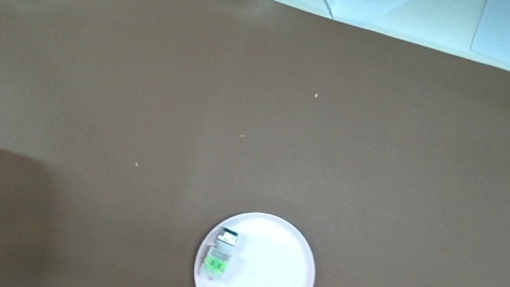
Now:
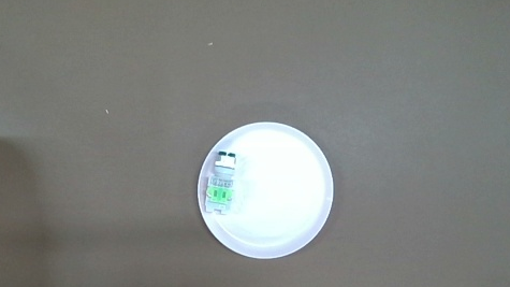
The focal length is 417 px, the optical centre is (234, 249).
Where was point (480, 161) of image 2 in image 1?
out of view
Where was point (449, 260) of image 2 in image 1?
out of view
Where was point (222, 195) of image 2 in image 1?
[218, 266]
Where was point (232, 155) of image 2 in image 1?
[235, 234]
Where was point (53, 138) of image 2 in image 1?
[81, 172]
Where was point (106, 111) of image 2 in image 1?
[136, 164]
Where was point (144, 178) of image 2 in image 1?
[152, 231]
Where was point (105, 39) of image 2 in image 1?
[154, 104]
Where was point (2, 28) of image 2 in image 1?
[66, 68]
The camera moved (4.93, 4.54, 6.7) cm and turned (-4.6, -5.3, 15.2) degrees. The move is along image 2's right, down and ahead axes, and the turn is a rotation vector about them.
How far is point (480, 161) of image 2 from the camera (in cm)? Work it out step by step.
Match in image 1: out of view, so can't triangulate
Estimated depth ≈ 56.8 cm
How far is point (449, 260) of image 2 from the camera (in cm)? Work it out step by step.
Match in image 1: out of view, so can't triangulate
Estimated depth ≈ 59.3 cm
